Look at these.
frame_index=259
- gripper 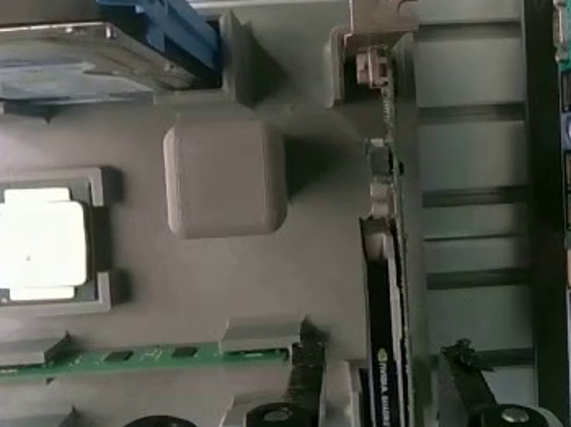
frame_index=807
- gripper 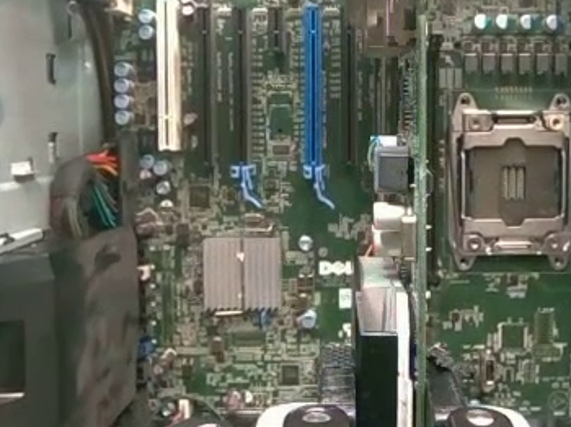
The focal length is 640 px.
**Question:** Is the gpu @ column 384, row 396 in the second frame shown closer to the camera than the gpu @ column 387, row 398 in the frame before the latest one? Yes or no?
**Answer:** Yes

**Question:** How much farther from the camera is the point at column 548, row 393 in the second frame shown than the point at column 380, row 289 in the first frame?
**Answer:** 15.0 centimeters

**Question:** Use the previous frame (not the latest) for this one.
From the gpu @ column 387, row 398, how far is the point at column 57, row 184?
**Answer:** 17.1 centimeters

